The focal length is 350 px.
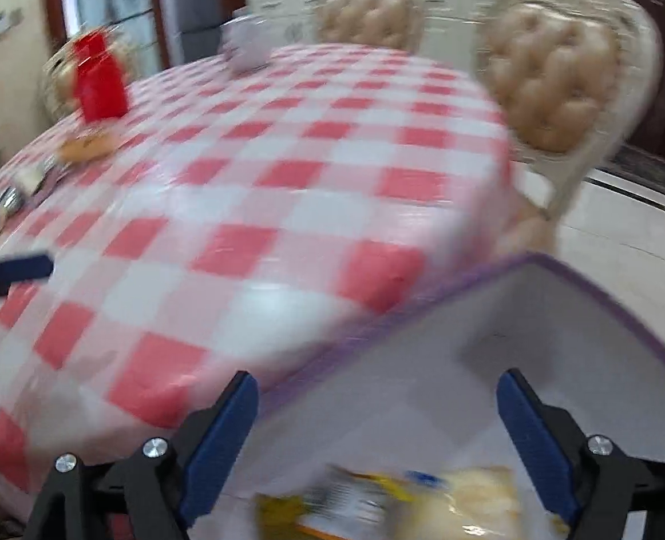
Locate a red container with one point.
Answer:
[100, 78]

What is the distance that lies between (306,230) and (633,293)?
150.8 cm

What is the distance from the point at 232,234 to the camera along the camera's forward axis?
26.8 centimetres

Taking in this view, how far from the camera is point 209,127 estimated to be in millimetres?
463

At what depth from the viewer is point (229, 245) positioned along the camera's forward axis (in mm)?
259

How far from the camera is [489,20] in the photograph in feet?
2.38

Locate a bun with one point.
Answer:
[86,147]

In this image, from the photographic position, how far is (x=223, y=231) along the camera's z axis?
0.27 metres

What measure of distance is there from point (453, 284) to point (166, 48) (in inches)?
91.87

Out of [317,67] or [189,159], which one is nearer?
[189,159]

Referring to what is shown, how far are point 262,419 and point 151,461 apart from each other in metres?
0.12

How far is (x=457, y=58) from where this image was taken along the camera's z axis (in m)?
1.78

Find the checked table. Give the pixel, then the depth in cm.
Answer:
[277,181], 32.0 cm

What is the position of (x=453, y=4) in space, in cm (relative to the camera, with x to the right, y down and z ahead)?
(64.0, -157.7, 154.3)

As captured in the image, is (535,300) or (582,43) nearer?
(535,300)

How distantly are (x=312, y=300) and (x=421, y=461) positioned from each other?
158 mm

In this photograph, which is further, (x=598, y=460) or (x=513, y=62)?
(x=513, y=62)

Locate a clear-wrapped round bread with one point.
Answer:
(472, 513)

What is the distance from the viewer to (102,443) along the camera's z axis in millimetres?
155

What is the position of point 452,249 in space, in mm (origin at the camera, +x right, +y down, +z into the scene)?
(92, -16, 260)

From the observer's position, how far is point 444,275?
0.849ft
